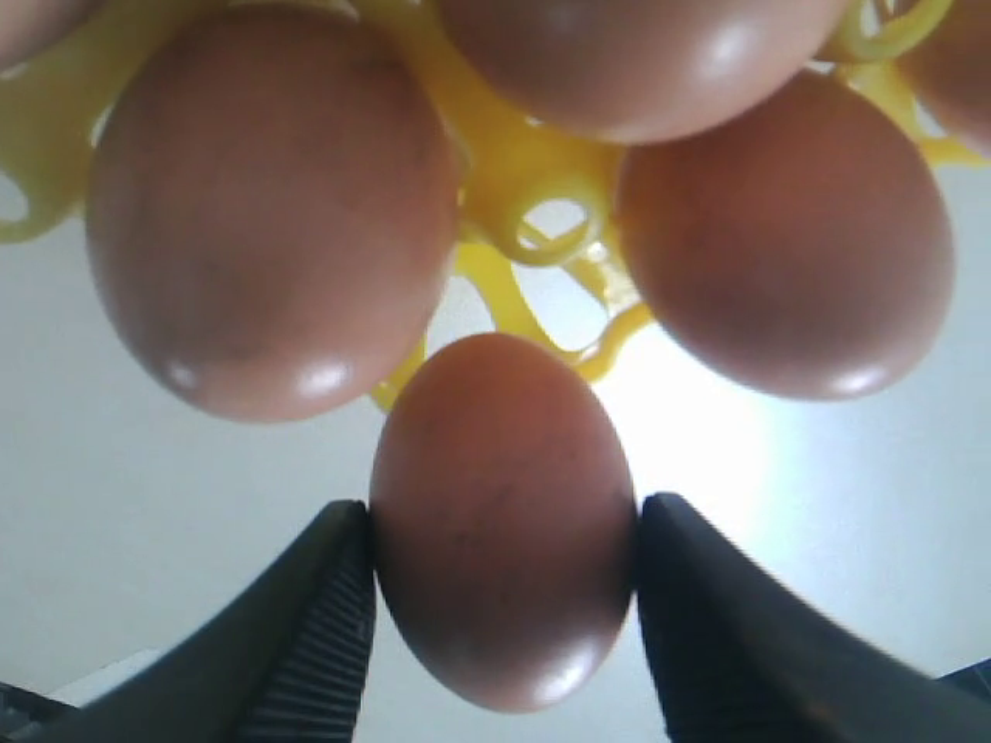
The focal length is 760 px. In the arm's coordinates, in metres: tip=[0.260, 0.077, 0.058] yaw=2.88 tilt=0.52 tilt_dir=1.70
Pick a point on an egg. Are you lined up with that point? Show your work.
Egg: at (505, 558)
Going straight down, the gripper lands at: (503, 555)
Gap right in the picture ≈ -0.003 m
Gap up in the picture ≈ 0.019 m
Picture right, in the arm's axes = (cos(yaw), sin(yaw)) = (cos(2.88), sin(2.88)) = (-0.966, 0.259)
Picture up, in the arm's axes = (-sin(yaw), cos(yaw)) = (-0.259, -0.966)
Move = gap right * picture right + gap up * picture up = -0.003 * (-0.966, 0.259) + 0.019 * (-0.259, -0.966) = (-0.002, -0.019) m
New position = tip + move = (0.260, 0.077) + (-0.002, -0.019) = (0.258, 0.058) m
Distance to move = sqrt((-0.002)^2 + (-0.019)^2) = 0.019 m
Lined up (within 0.02 m)? 0.019 < 0.02, so yes
